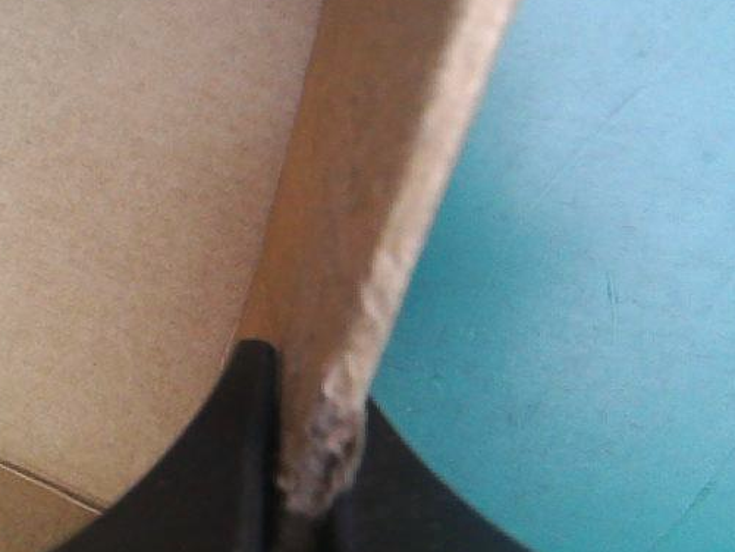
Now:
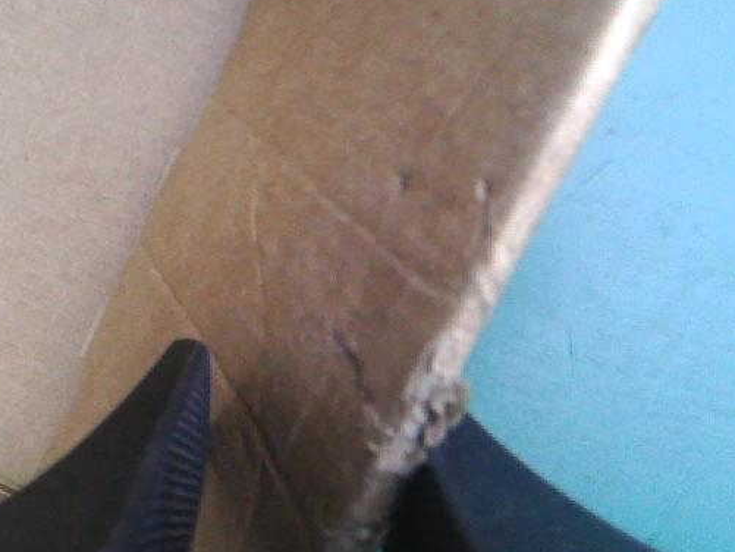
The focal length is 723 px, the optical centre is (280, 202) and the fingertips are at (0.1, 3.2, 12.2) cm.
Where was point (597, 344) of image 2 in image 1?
[638, 283]
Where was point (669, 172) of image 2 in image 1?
[710, 94]
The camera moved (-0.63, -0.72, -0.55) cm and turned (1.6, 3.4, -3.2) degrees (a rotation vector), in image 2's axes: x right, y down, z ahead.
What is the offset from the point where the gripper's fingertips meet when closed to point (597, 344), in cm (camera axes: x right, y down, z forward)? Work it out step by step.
In image 1: (638, 283)
Lens distortion: small
With the camera's turn undone = (638, 283) rotated by (-1.6, -3.4, 3.2) degrees = (582, 319)
Disparity in y = 319 − 344 = -25 px
Pixels from centre = 319 − 202 = 117 px
Depth = (focal length × move down − pixels from centre × move ahead) ÷ disparity = (723 × (-0.72) − 117 × (-0.55)) ÷ (-25) = (-520.56 − (-64.35)) ÷ (-25) = -456.21 ÷ (-25) = 18.2 cm
Right of the camera = (x − centre x) × depth ÷ focal length = (597 − 280) × 18.2 ÷ 723 = 8.0 cm
Down from the camera = (y − centre y) × depth ÷ focal length = (344 − 202) × 18.2 ÷ 723 = 3.6 cm
Offset = (right, down, depth) − fingertips = (8.0, 3.6, 18.2) − (0.1, 3.2, 12.2) = (7.9, 0.4, 6.0) cm
Is that point where the fingertips would close? no
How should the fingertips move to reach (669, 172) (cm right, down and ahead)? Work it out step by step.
In image 1: (710, 94)
Lens distortion: small
With the camera's turn undone = (710, 94) rotated by (-1.6, -3.4, 3.2) degrees = (657, 140)
Disparity in y = 140 − 172 = -32 px
Pixels from centre = 140 − 202 = -62 px
Depth = (focal length × move down − pixels from centre × move ahead) ÷ disparity = (723 × (-0.72) − (-62) × (-0.55)) ÷ (-32) = (-520.56 − 34.1) ÷ (-32) = -554.66 ÷ (-32) = 17.3 cm
Right of the camera = (x − centre x) × depth ÷ focal length = (669 − 280) × 17.3 ÷ 723 = 9.3 cm
Down from the camera = (y − centre y) × depth ÷ focal length = (172 − 202) × 17.3 ÷ 723 = -0.7 cm
Offset = (right, down, depth) − fingertips = (9.3, -0.7, 17.3) − (0.1, 3.2, 12.2) = (9.2, -3.9, 5.1) cm
Is that point where the fingertips would close? no
